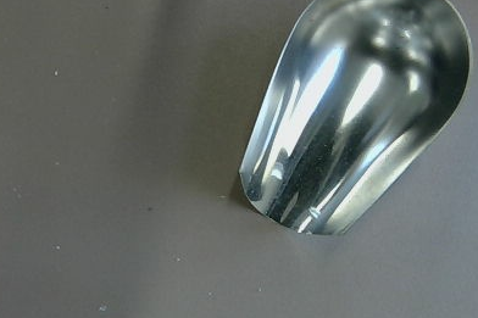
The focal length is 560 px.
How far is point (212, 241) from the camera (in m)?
0.323
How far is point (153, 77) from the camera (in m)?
0.329
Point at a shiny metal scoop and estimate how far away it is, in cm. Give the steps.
Location: (370, 79)
Edges: (309, 4), (466, 83)
Span in the image = sqrt((466 - 309)**2 + (83 - 4)**2) = 176 px
Physical span ~ 9.0 cm
Distance = focal length * physical span / span in the image = 560 * 9.0 / 176 = 28.6 cm
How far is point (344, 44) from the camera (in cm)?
30.7
